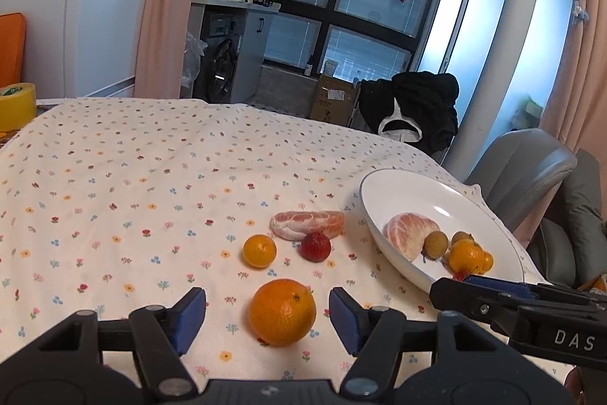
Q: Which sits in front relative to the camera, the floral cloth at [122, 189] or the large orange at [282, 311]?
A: the large orange
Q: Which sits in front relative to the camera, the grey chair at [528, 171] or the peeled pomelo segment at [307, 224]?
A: the peeled pomelo segment
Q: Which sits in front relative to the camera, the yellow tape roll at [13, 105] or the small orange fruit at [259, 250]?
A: the small orange fruit
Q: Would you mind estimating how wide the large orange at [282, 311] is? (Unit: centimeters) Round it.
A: approximately 4 cm
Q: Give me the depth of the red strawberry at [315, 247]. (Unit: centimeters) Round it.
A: approximately 26 cm
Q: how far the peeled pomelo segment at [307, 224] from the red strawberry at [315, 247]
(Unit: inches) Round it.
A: approximately 1 in
